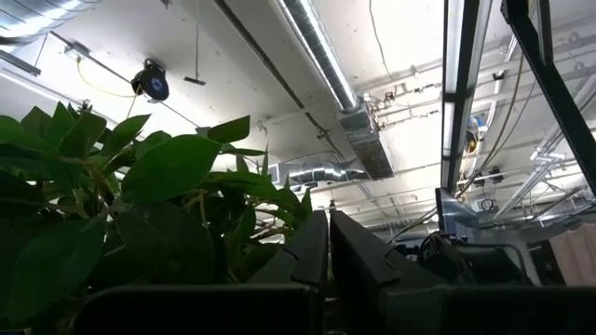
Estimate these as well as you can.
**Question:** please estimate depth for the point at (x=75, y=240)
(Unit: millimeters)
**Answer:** It's roughly 110 mm from the lens.

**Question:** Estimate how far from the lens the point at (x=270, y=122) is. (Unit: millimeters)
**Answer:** Roughly 3428 mm from the viewpoint.

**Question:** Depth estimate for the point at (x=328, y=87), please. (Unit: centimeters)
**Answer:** I'd say 251.8 cm.

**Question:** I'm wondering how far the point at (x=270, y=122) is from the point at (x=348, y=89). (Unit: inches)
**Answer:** It's about 44.8 in.

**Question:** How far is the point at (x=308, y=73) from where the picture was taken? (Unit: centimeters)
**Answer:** It's roughly 277.9 cm from the lens.

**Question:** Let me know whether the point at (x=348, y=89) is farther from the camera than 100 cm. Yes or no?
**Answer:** Yes.

